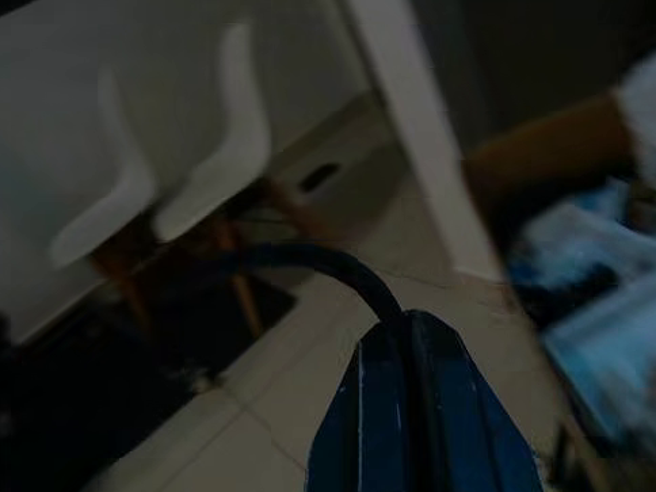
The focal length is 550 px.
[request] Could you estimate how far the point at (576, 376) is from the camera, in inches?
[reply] 15.4
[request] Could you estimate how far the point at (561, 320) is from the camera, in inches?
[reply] 18.0
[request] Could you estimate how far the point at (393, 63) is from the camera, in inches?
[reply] 36.9
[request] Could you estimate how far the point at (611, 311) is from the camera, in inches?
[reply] 15.5
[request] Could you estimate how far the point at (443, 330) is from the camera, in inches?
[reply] 3.7
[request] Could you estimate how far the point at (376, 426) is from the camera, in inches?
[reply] 3.0
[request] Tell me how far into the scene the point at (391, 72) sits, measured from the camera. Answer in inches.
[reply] 37.6
